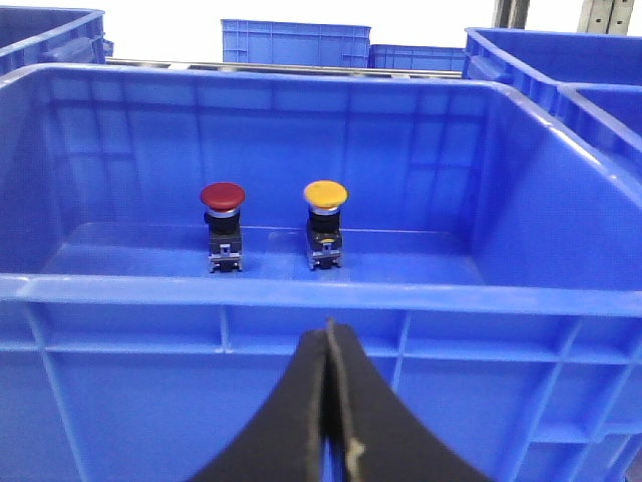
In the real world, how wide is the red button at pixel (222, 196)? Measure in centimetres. 3.6
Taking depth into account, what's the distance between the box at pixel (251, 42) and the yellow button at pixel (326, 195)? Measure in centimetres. 114.2
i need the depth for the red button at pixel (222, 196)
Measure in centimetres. 42.4
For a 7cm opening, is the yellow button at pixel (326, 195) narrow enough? yes
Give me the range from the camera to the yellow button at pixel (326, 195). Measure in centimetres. 43.4
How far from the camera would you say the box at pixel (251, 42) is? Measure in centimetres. 143.7
